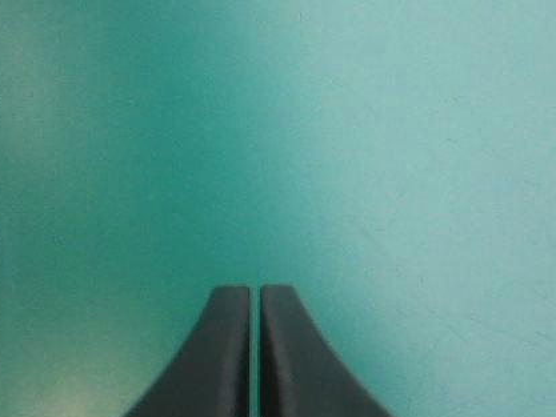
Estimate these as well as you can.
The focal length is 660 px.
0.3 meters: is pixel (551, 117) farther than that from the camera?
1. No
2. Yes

2

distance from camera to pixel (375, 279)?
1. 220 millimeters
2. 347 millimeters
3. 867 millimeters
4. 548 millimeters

2

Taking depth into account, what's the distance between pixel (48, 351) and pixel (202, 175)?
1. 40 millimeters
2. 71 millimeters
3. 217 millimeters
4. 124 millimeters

4

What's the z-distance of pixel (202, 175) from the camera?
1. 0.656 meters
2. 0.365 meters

2

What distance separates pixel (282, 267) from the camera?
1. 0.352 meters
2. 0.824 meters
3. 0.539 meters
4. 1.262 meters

1

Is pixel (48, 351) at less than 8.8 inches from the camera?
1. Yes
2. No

2

